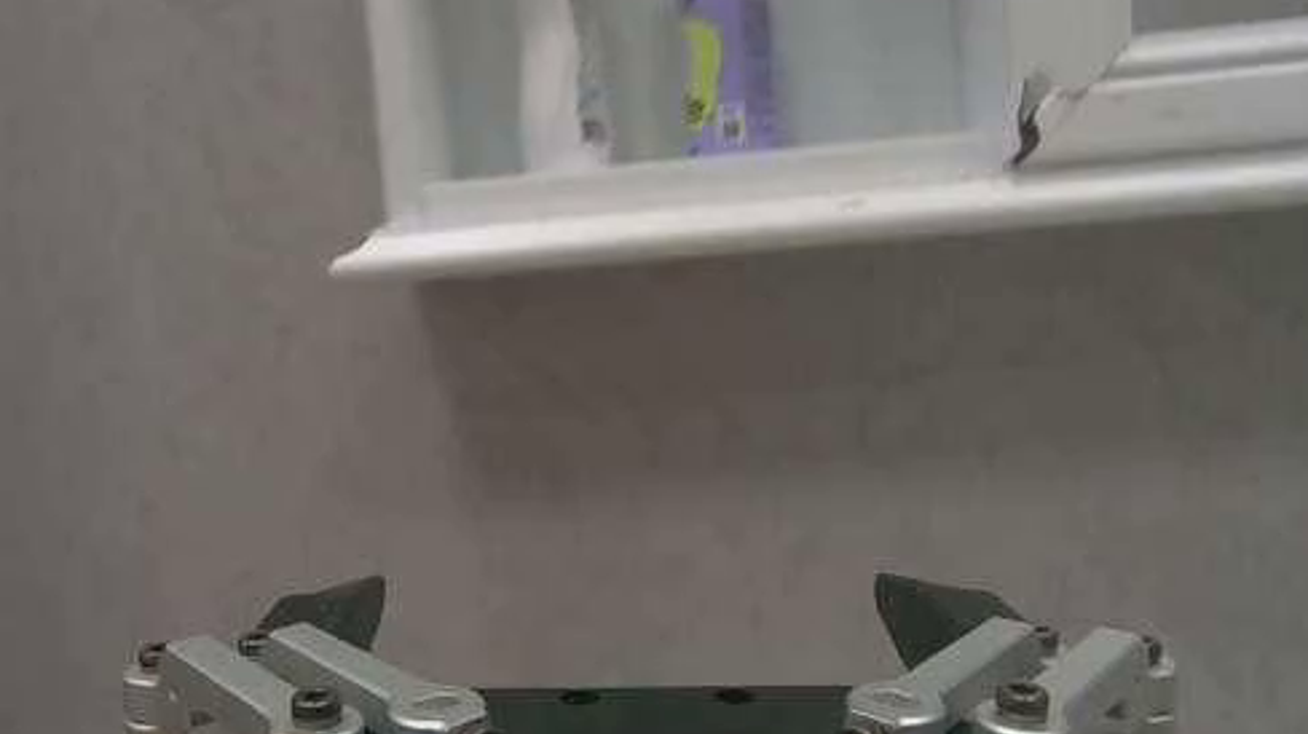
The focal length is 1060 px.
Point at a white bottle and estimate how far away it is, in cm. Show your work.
Location: (564, 100)
Endpoints: (517, 24), (594, 17)
Span in the image = √((594 - 517)² + (24 - 17)²) = 77 px
Actual span ≈ 3.6 cm
Depth = focal length × actual span / span in the image = 1060 × 3.6 / 77 = 49.6 cm
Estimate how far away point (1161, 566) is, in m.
0.543
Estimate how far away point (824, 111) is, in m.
0.531
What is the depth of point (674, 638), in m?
0.563
